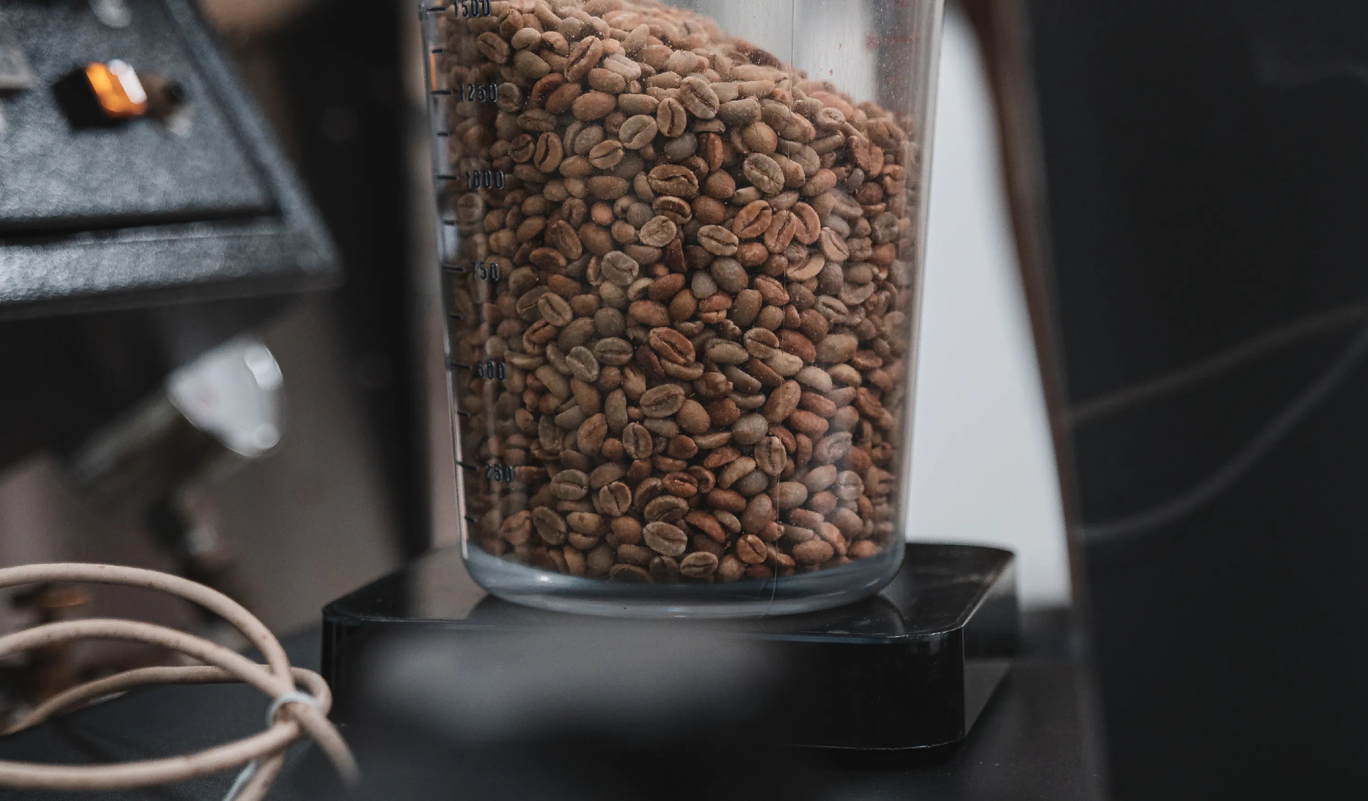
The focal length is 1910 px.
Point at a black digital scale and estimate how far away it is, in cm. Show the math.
Position in the image: (837, 653)
Opposite edges: (323, 621), (1013, 653)
Apparent size = sqrt((1013 - 323)**2 + (653 - 621)**2) = 691 px
Physical size ~ 16.7 cm
Depth = focal length * physical size / apparent size = 1910 * 16.7 / 691 = 46.2 cm
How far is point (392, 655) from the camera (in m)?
0.467
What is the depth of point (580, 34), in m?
0.445
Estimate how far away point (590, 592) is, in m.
0.456
